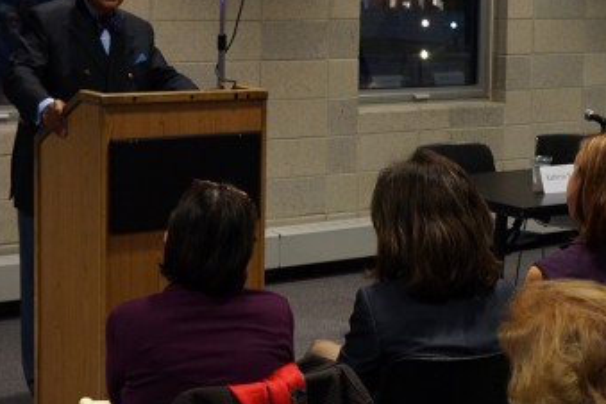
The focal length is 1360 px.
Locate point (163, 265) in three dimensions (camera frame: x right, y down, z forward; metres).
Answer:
(-0.29, 0.13, 2.85)

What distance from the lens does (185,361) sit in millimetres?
2727

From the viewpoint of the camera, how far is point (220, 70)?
15.1 feet

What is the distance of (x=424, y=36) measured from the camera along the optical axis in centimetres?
804

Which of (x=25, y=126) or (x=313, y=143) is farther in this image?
(x=313, y=143)

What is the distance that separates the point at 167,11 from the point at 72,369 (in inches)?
108

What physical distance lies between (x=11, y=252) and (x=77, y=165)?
8.12ft

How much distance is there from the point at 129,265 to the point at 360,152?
3.49 m

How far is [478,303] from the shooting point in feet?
9.70

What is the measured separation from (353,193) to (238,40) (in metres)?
1.16

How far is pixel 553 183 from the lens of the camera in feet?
18.5

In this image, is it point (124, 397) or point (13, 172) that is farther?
point (13, 172)

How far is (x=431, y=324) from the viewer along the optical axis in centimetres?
290

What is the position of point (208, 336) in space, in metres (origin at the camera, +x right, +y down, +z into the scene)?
(-0.19, 0.27, 2.75)

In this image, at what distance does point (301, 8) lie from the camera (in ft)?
23.5

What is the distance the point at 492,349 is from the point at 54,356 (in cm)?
204

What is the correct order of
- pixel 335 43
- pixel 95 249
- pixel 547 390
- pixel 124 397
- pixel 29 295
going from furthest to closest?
pixel 335 43 → pixel 29 295 → pixel 95 249 → pixel 124 397 → pixel 547 390

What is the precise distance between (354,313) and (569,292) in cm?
112

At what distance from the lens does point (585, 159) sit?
3.58m

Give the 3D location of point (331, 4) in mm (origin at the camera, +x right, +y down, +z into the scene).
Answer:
(153, -1062, 7286)

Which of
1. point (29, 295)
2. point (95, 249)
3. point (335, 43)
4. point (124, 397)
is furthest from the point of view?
point (335, 43)

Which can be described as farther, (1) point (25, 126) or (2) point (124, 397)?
(1) point (25, 126)

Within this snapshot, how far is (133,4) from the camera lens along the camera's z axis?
662cm
